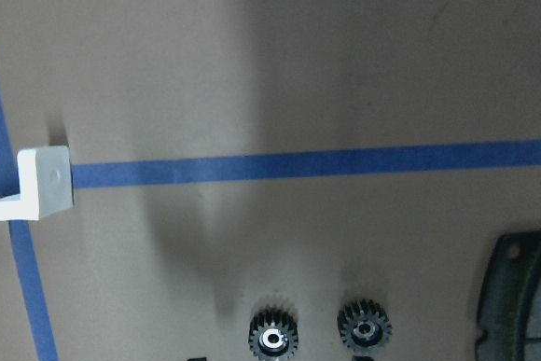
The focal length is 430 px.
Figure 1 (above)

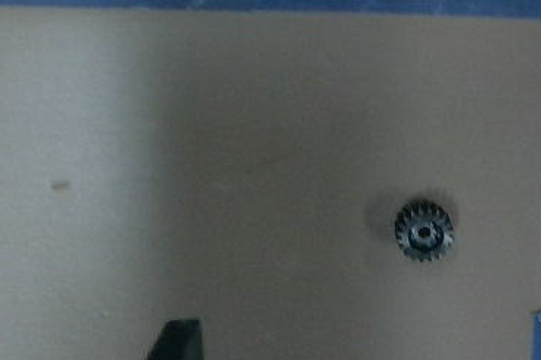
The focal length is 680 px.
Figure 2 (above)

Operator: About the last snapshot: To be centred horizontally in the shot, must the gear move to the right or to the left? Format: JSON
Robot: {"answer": "left"}
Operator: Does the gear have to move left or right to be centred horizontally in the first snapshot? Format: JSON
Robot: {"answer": "left"}
